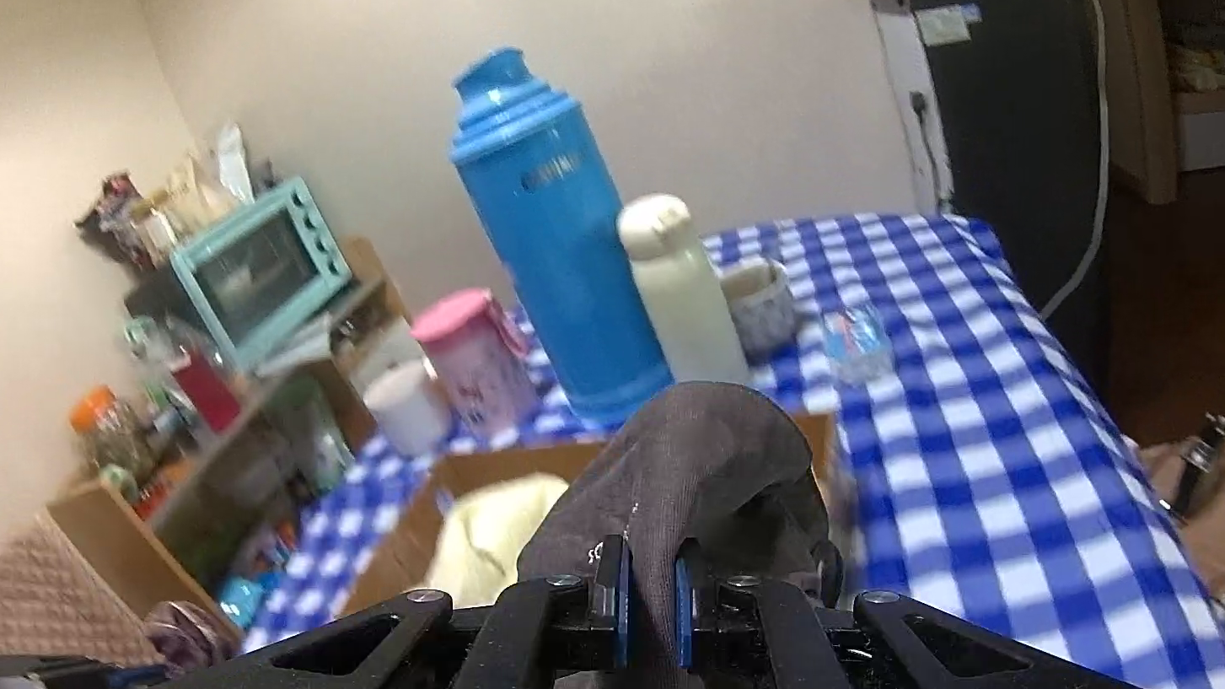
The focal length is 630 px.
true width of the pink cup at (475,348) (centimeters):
9.7
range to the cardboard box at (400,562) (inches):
18.2
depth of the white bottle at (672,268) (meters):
0.496
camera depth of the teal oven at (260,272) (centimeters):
116.8
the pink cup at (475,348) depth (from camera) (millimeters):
615
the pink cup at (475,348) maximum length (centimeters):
15.9
